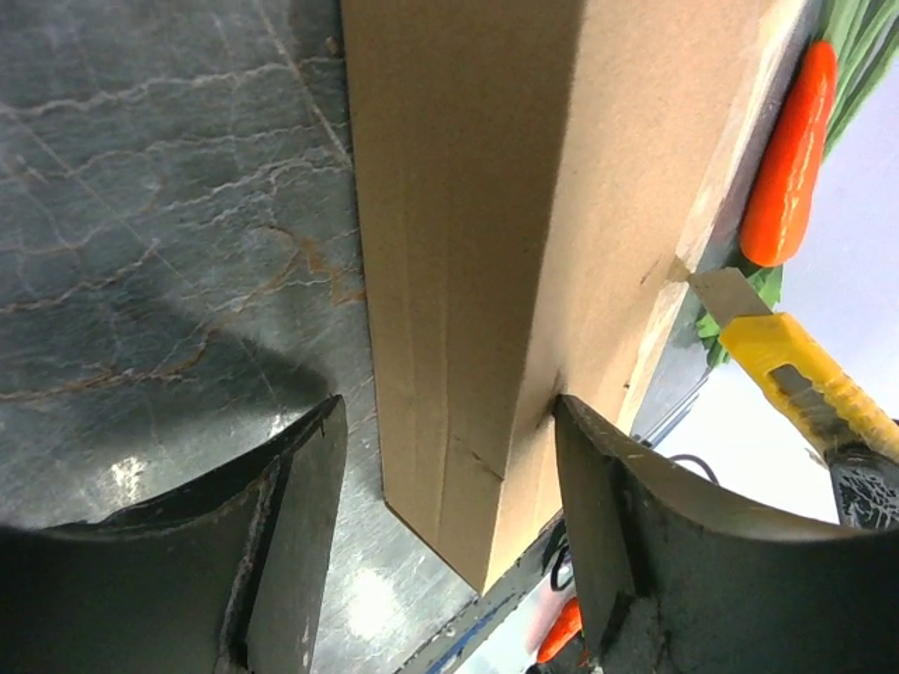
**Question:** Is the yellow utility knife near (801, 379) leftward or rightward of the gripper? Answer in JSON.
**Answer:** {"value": "right"}

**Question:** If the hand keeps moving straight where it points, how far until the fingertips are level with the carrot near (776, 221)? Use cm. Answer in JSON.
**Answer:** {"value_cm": 23.9}

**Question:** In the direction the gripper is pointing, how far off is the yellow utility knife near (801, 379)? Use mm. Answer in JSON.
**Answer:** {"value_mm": 8}

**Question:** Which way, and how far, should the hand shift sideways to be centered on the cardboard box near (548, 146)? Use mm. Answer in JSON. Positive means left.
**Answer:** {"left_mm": -16}

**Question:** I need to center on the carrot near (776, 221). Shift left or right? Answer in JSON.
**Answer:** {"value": "right"}

